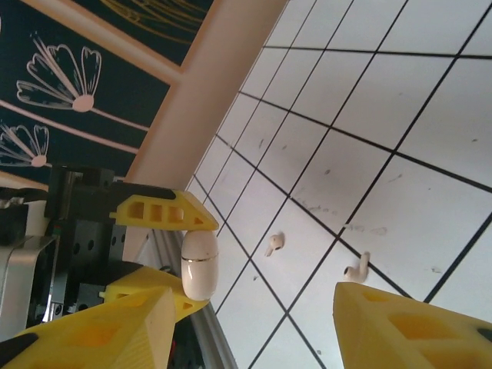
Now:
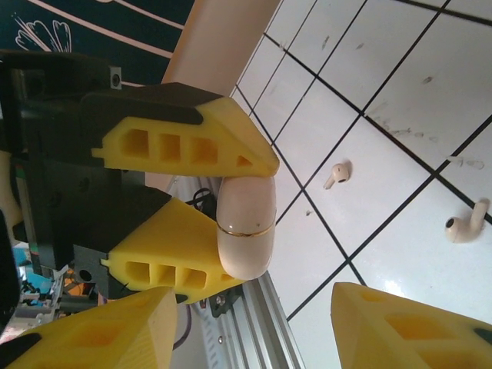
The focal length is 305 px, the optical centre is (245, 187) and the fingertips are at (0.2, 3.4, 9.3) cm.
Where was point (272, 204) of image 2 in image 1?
[215, 244]
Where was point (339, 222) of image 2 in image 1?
[278, 282]
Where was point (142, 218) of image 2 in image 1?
[128, 271]
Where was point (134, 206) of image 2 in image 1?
[116, 269]
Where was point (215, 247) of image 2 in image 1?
[180, 281]
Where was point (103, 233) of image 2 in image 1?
[101, 277]
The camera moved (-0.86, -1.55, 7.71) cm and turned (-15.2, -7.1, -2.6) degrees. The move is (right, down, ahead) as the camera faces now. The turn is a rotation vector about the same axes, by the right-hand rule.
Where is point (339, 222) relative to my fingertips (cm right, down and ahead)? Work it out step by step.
Match in image 1: (278, 282)
Lens distortion: small
With the camera's turn undone = (278, 282) rotated by (15.2, 7.1, 2.6) degrees = (312, 201)
Disparity in x = 312 − 339 = -27 px
Pixels from centre = 312 − 245 = 67 px
Depth = (focal length × move right − pixels from centre × move ahead) / disparity = (305 × (-0.86) − 67 × 7.71) / (-27) = (-262.3 − 516.57) / (-27) = -778.87 / (-27) = 28.8 cm
Right of the camera = (x − centre x) × depth / focal length = (339 − 245) × 28.8 / 305 = 8.9 cm
Down from the camera = (y − centre y) × depth / focal length = (222 − 187) × 28.8 / 305 = 3.3 cm
Offset = (right, down, depth) − fingertips = (8.9, 3.3, 28.8) − (0.2, 3.4, 9.3) = (8.7, -0.1, 19.5) cm
Is that point where the fingertips would close? no
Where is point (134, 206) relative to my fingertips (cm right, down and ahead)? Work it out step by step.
Match in image 1: (116, 269)
Lens distortion: small
With the camera's turn undone = (116, 269) rotated by (15.2, 7.1, 2.6) degrees = (160, 180)
Disparity in x = 160 − 134 = 26 px
Pixels from centre = 160 − 245 = -85 px
Depth = (focal length × move right − pixels from centre × move ahead) / disparity = (305 × (-0.86) − (-85) × 7.71) / 26 = (-262.3 − (-655.35)) / 26 = 393.05 / 26 = 15.1 cm
Right of the camera = (x − centre x) × depth / focal length = (134 − 245) × 15.1 / 305 = -5.5 cm
Down from the camera = (y − centre y) × depth / focal length = (206 − 187) × 15.1 / 305 = 0.9 cm
Offset = (right, down, depth) − fingertips = (-5.5, 0.9, 15.1) − (0.2, 3.4, 9.3) = (-5.7, -2.5, 5.8) cm
Is that point where the fingertips would close? no
